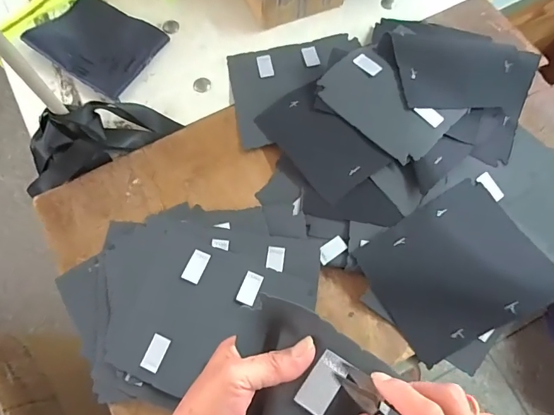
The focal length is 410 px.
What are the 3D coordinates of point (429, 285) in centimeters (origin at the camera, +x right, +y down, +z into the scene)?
(18.0, 9.2, 47.6)

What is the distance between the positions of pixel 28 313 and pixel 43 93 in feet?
3.715

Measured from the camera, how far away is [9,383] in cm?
68.8

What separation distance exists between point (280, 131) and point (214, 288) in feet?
0.735

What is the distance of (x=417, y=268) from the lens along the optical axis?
475 millimetres

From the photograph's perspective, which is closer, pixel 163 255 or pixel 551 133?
pixel 163 255

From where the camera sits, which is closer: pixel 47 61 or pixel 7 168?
pixel 47 61

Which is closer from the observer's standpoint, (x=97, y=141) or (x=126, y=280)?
(x=126, y=280)

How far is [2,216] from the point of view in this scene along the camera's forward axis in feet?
4.676

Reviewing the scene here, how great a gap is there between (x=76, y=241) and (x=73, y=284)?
0.175 feet

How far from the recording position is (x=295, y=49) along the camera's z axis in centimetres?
61.3

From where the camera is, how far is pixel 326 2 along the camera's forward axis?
0.620 meters

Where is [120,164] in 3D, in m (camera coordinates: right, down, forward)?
(-0.208, -0.057, 0.550)

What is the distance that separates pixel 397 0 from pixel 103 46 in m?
0.458

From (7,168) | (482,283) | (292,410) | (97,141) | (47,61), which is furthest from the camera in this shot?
(7,168)

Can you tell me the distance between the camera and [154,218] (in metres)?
0.507

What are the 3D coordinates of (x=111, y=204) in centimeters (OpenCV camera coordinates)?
(-21.5, -0.4, 53.4)

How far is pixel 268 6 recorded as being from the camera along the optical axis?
58.2 cm

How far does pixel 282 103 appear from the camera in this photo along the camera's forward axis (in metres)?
0.565

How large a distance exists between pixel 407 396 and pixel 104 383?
0.369 m

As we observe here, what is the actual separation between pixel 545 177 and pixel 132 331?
0.565m

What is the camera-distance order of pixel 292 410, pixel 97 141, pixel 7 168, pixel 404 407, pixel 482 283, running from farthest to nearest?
1. pixel 7 168
2. pixel 97 141
3. pixel 482 283
4. pixel 292 410
5. pixel 404 407

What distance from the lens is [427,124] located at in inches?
20.45
